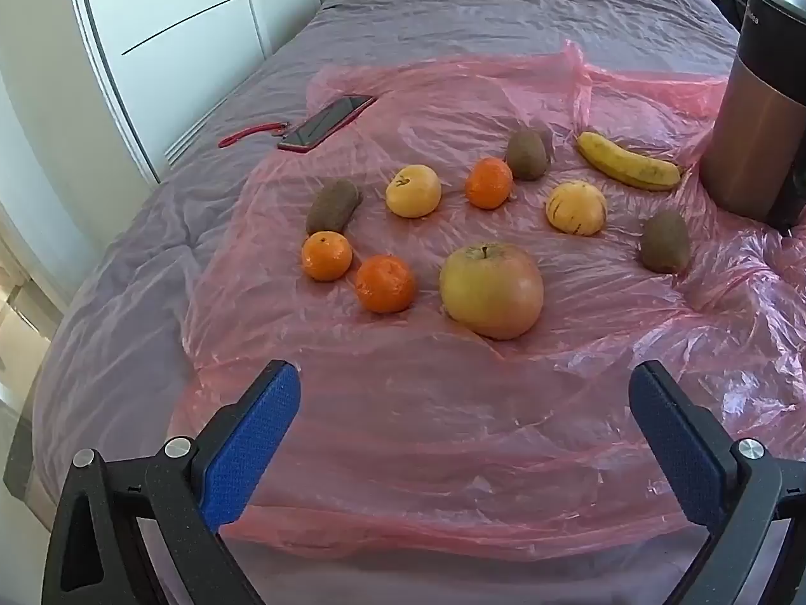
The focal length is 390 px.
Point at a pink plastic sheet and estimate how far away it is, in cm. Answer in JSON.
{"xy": [428, 434], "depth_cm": 21.0}
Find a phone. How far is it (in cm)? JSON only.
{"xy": [301, 138], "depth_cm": 50.8}
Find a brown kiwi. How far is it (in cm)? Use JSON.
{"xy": [333, 208], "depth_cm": 35.8}
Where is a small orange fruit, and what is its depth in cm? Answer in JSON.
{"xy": [326, 256], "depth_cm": 31.2}
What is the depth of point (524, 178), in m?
0.38
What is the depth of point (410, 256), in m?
0.32
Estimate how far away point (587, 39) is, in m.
0.69
